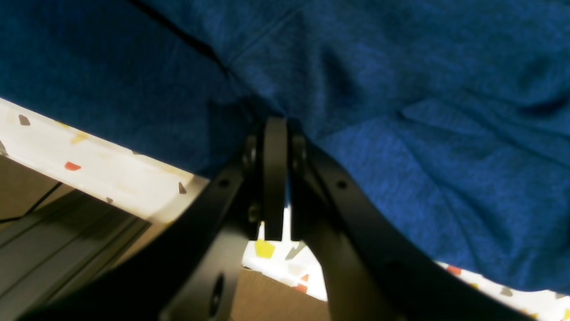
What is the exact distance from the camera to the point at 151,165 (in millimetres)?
164

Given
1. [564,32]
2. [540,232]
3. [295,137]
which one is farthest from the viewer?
[540,232]

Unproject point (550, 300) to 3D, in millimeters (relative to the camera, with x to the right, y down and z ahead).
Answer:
(176, 93, 184)

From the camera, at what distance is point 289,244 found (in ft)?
0.564

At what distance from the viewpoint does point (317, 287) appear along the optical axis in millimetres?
174

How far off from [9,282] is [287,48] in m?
0.211

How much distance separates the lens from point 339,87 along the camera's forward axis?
0.454ft

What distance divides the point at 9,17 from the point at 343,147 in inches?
7.34

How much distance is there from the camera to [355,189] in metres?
0.081

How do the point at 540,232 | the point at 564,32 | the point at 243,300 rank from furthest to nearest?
the point at 243,300
the point at 540,232
the point at 564,32

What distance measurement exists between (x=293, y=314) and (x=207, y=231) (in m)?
1.311

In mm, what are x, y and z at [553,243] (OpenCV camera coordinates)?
(160, 49, 166)

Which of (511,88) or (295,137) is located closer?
(295,137)

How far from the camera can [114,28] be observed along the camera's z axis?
140 millimetres

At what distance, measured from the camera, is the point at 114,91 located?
0.151 m

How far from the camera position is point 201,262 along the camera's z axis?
0.057 metres

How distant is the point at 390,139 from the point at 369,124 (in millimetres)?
15

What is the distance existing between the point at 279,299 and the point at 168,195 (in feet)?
3.811

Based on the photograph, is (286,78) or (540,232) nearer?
(286,78)

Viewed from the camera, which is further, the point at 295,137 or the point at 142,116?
the point at 142,116

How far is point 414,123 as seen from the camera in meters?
0.148

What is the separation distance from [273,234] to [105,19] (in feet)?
0.444

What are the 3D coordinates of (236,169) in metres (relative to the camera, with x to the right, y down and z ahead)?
(-0.016, 0.003, 0.091)
